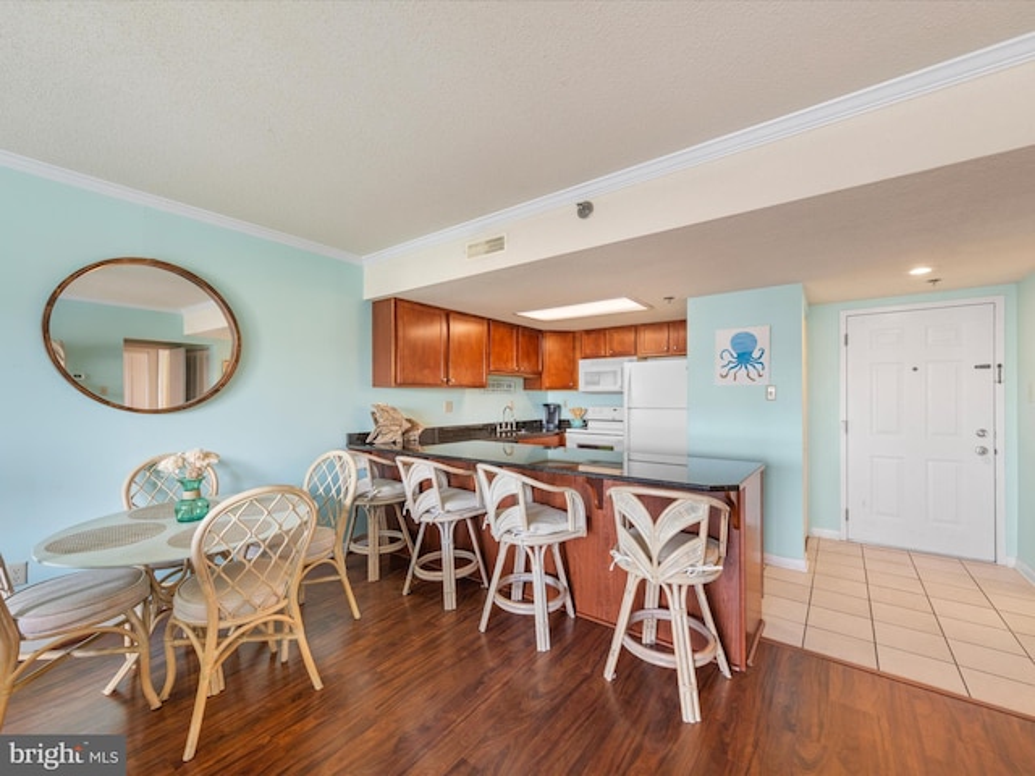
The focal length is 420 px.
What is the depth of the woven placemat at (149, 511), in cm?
214.4
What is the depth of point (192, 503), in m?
2.008
